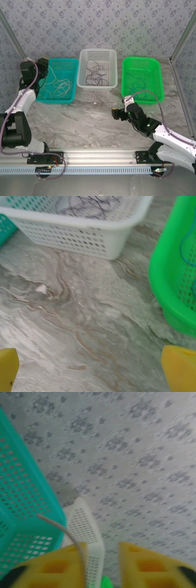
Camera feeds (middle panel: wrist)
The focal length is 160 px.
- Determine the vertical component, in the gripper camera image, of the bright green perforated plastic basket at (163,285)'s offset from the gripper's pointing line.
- You need 17 millimetres up.
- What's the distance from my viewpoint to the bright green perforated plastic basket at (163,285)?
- Roughly 146 millimetres from the viewpoint.
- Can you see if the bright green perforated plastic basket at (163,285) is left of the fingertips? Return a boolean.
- False
